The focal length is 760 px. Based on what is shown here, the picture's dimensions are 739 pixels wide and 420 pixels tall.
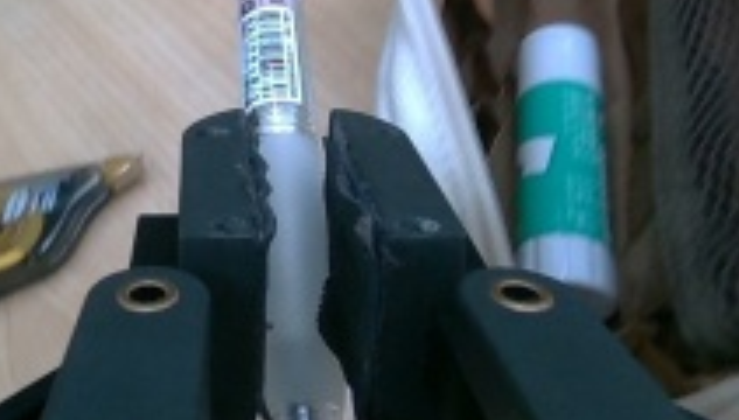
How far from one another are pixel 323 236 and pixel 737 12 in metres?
0.157

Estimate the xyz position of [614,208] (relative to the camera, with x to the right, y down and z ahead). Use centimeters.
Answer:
(6.6, -0.1, 22.8)

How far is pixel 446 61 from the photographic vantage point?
5.72 inches

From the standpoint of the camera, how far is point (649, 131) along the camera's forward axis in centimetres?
22.2

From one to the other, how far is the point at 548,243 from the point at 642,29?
0.074 m

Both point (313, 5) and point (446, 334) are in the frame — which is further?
point (313, 5)

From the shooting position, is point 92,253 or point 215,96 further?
point 215,96

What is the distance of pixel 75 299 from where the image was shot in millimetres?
231

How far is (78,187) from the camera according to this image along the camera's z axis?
24.0 centimetres

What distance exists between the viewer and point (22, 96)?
28.2cm

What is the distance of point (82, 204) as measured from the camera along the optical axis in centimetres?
23.9

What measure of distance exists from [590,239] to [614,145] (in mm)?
46

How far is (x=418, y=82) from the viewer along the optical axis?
15.0 cm

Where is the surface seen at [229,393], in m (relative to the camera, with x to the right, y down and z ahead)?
(-0.014, 0.019, 0.078)

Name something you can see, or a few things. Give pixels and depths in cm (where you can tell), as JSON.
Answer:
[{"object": "clear pen", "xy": [267, 40]}, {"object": "green-and-white glue stick", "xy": [558, 159], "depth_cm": 22.5}, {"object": "case", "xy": [712, 61], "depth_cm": 20.6}]

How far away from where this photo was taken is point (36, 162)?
0.262 meters

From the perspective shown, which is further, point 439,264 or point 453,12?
point 453,12
